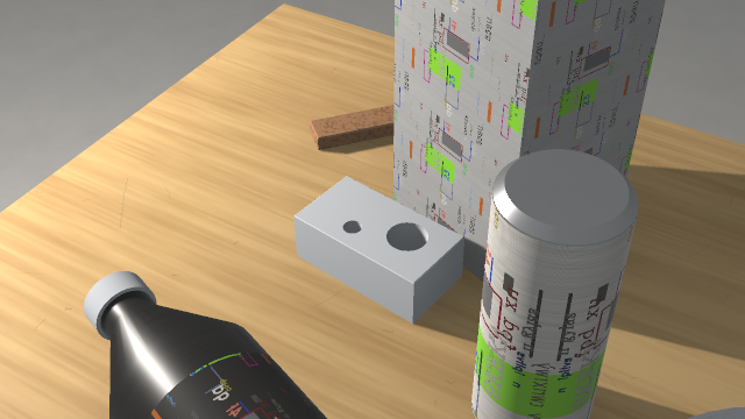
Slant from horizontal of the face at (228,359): 18 degrees
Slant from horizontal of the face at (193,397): 15 degrees
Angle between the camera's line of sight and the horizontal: 41 degrees
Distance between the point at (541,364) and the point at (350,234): 14 cm
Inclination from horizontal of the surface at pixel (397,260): 0 degrees
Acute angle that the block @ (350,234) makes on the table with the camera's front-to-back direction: 50 degrees
